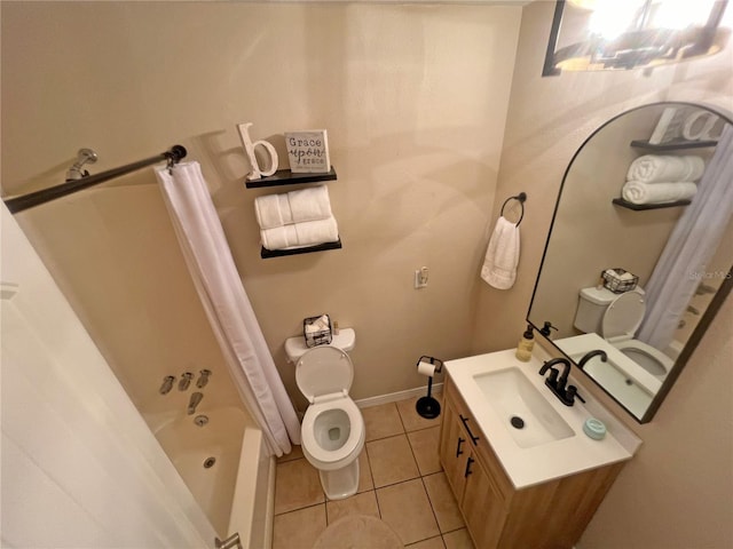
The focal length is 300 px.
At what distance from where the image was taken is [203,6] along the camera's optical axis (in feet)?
3.55

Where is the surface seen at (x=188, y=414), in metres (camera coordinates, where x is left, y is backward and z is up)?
(1.09, -1.83, -0.86)

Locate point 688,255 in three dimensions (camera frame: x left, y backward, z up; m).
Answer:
(-0.93, -0.86, 0.05)

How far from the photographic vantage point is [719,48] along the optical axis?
73cm

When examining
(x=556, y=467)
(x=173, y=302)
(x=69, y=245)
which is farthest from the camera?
(x=173, y=302)

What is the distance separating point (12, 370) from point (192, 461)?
1.87 meters

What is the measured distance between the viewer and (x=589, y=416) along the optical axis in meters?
1.20

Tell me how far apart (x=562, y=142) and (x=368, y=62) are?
872 millimetres

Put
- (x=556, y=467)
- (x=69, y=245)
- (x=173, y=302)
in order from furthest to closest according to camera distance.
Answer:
(x=173, y=302)
(x=69, y=245)
(x=556, y=467)

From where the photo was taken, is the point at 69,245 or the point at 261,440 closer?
the point at 69,245

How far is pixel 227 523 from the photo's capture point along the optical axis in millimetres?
1526

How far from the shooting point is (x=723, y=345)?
807 millimetres

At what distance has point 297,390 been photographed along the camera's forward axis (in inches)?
79.0

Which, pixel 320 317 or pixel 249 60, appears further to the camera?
pixel 320 317

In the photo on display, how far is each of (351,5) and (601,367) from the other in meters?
1.72

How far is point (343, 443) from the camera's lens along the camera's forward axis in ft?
5.92

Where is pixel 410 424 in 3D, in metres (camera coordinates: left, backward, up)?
(-0.31, -2.12, -1.07)

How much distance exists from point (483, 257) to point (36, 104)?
7.02 feet

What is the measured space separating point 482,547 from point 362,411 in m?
1.05

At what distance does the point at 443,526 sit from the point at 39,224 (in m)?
2.39

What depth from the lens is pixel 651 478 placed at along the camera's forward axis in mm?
1027

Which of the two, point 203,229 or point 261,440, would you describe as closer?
point 203,229

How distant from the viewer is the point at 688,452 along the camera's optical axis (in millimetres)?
909
